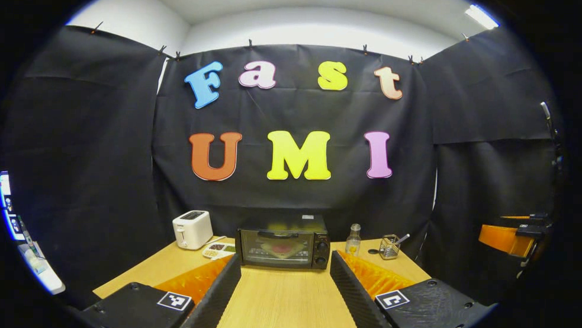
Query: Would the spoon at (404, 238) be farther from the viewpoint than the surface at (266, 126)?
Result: no
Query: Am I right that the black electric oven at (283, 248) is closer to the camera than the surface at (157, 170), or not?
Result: yes
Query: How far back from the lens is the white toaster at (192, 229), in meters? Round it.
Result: 0.67 meters
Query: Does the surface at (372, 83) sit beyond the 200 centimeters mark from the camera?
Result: no
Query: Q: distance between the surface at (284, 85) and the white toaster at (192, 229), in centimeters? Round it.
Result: 95 centimeters
